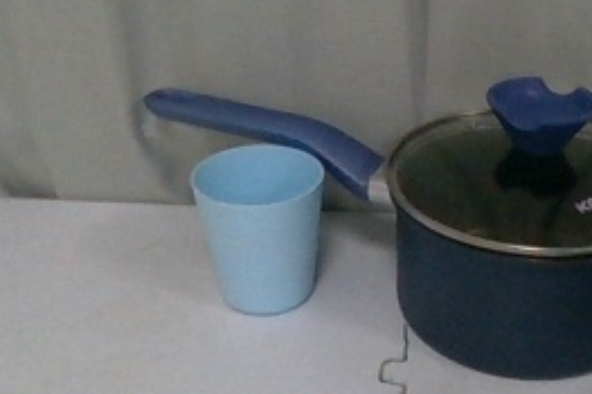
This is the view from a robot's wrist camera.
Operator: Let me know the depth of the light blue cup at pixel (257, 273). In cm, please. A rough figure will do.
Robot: 53 centimeters
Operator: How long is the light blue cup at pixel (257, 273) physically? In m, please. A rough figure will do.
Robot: 0.10 meters
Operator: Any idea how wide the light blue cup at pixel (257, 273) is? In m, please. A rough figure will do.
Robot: 0.06 meters
